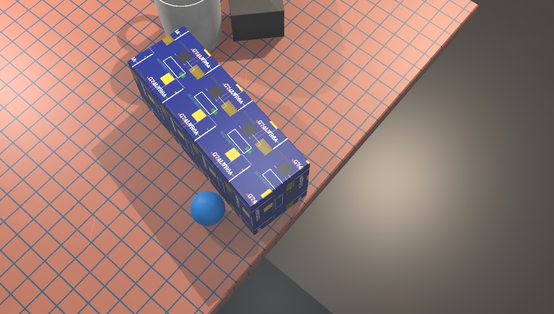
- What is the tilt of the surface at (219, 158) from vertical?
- 90°
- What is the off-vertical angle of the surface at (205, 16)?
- 1°
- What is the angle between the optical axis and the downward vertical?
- 25°
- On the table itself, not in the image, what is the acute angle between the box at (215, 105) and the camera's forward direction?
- 39°
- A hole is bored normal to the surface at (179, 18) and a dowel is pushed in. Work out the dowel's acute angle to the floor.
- 1°
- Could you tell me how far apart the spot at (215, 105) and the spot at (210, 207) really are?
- 12 cm
